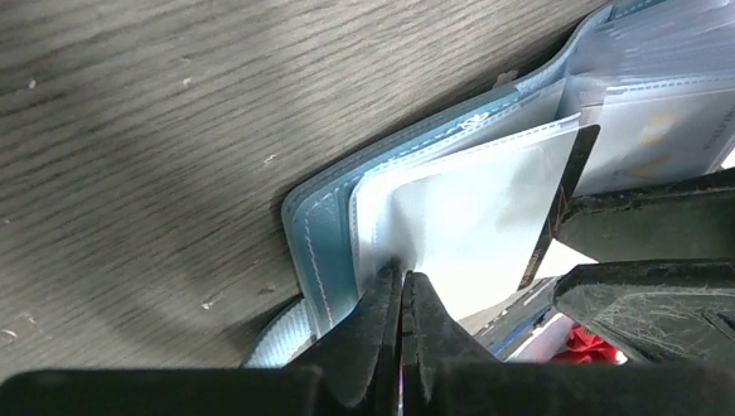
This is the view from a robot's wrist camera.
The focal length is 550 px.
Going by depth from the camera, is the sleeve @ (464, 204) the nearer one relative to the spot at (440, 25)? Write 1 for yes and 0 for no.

0

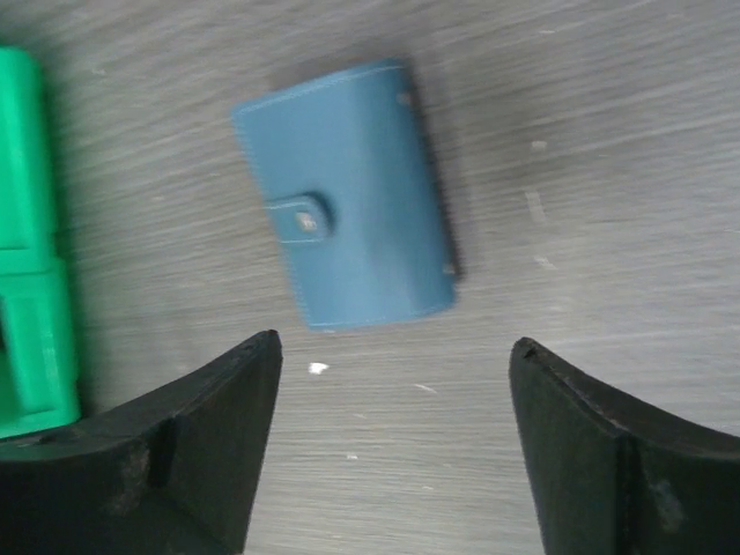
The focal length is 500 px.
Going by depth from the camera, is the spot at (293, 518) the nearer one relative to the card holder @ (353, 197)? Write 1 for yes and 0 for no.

0

